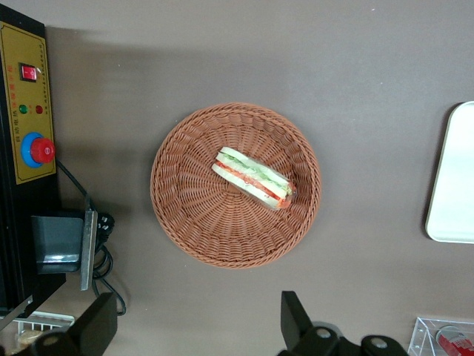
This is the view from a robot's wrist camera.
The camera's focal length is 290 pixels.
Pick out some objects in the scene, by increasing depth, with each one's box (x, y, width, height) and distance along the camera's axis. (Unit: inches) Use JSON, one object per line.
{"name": "wrapped sandwich", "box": [212, 147, 84, 62], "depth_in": 17.6}
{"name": "black control box", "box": [0, 4, 65, 313], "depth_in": 18.1}
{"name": "brown wicker basket", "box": [150, 103, 171, 165], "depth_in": 21.6}
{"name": "white tray", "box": [426, 102, 48, 141], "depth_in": 21.7}
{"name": "white plastic basket", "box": [0, 312, 75, 39], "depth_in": 23.5}

